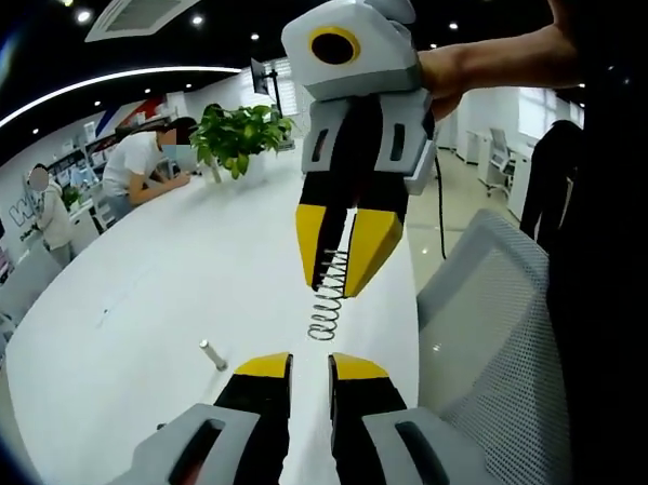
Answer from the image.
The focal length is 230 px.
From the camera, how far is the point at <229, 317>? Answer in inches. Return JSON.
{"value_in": 12.2}
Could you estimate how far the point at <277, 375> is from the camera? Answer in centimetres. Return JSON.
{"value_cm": 7.8}
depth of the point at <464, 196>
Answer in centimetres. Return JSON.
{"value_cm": 262.2}
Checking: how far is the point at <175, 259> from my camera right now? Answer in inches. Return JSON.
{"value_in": 17.6}
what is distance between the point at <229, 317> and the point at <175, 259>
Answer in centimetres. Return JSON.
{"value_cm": 25.4}
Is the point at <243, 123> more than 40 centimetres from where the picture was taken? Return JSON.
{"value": true}
